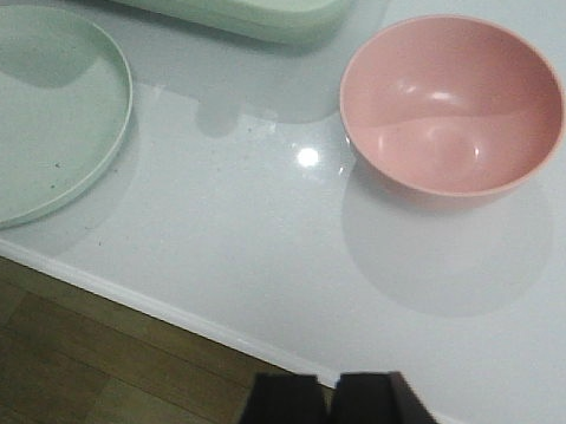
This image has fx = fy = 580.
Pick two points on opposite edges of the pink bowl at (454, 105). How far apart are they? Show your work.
Real size ≈ 13.5 cm
Opposite edges: (340, 106), (564, 106)
Size in the image = 564 - 340 = 224 px
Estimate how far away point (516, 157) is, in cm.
38.0
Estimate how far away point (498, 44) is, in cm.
36.9
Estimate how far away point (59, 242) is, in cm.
37.4
